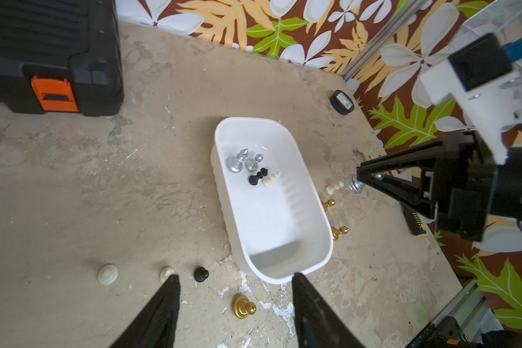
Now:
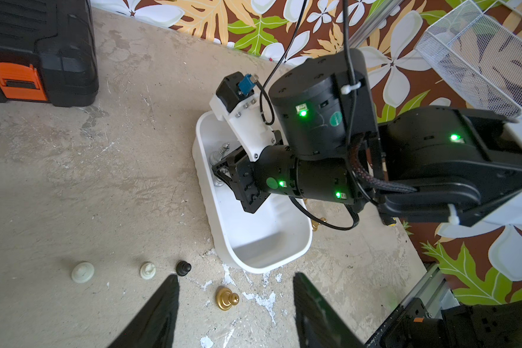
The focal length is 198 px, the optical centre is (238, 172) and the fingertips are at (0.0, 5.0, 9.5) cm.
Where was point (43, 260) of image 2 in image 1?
[73, 261]
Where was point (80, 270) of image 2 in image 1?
[105, 272]
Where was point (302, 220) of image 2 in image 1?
[322, 228]
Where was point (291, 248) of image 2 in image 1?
[310, 257]
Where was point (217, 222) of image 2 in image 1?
[233, 226]
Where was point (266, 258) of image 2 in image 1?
[284, 267]
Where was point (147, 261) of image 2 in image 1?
[166, 266]
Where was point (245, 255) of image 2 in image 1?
[262, 263]
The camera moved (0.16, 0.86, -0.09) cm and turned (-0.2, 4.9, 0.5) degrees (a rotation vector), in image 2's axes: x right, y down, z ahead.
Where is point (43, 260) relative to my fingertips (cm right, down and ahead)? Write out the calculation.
Same point in image 1: (73, 261)
Lens distortion: small
With the camera's turn undone = (73, 261) rotated by (0.2, -4.9, -0.5) degrees = (43, 269)
Shift in y = 269 - 260 = 9 px, too small to triangulate
Estimated depth ≈ 21.1 cm
Right of the camera ≈ -20.8 cm
Down from the camera ≈ 8.7 cm
From the fingertips = (right, down, depth) - fingertips = (-20.8, 8.7, 21.1) - (0.0, 5.0, 9.5) = (-20.8, 3.7, 11.6) cm
Between the fingers? no
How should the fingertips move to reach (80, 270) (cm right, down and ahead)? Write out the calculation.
Same point in image 1: (105, 272)
Lens distortion: small
With the camera's turn undone = (105, 272) rotated by (0.2, -4.9, -0.5) degrees = (80, 279)
Shift in y = 279 - 270 = 9 px, too small to triangulate
Estimated depth ≈ 21.5 cm
Right of the camera ≈ -17.2 cm
Down from the camera ≈ 10.0 cm
From the fingertips = (right, down, depth) - fingertips = (-17.2, 10.0, 21.5) - (0.0, 5.0, 9.5) = (-17.2, 5.0, 12.0) cm
Between the fingers? no
